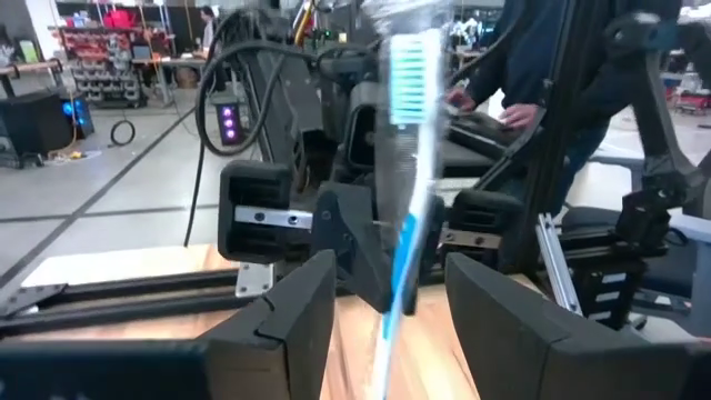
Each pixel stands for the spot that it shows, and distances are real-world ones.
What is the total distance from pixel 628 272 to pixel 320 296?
0.731 metres

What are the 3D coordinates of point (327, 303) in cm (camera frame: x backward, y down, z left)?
(-9.0, 2.5, 0.8)

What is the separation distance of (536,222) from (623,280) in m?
0.245

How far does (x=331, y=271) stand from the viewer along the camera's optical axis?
9.5 centimetres

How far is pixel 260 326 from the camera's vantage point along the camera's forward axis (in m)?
0.063

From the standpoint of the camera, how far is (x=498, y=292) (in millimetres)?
78

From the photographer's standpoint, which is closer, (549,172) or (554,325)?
(554,325)

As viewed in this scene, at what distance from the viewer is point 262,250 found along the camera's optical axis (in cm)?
23.4

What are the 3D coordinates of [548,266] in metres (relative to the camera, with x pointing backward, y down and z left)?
(-0.537, 0.092, -0.285)

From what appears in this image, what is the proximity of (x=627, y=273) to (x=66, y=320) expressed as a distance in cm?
86.1

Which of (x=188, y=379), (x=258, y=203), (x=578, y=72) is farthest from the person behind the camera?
(x=578, y=72)

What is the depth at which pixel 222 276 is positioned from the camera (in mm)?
520

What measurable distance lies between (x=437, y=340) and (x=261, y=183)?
0.348 metres

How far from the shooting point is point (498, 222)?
0.255 metres

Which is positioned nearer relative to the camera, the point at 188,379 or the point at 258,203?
the point at 188,379

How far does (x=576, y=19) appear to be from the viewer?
0.398 meters

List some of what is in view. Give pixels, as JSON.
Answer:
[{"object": "toothbrush", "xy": [410, 90]}]

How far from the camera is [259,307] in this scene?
71 millimetres
